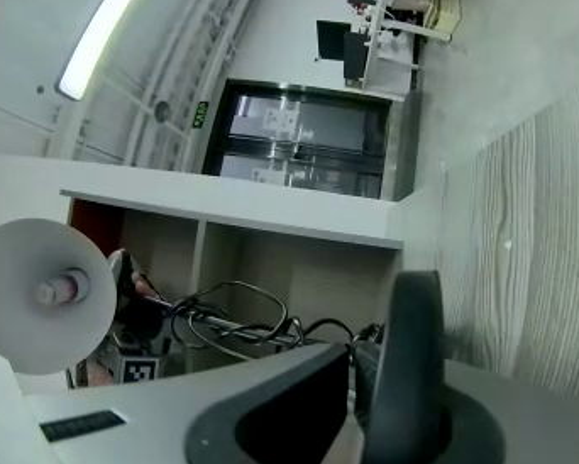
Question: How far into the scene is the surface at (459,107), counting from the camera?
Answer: 155.2 centimeters, roughly.

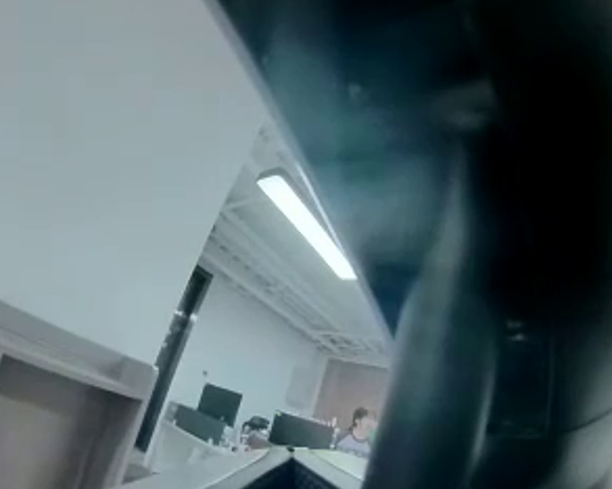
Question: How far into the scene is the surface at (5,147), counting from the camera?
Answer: 42.5 centimeters, roughly.

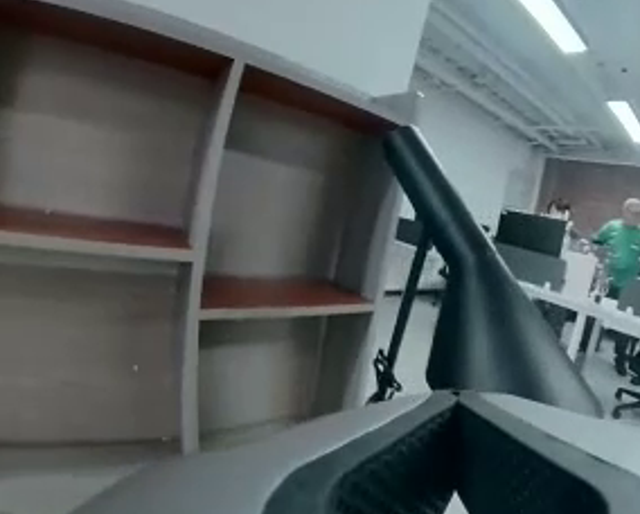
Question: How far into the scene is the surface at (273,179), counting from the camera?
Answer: 53.3 centimeters, roughly.

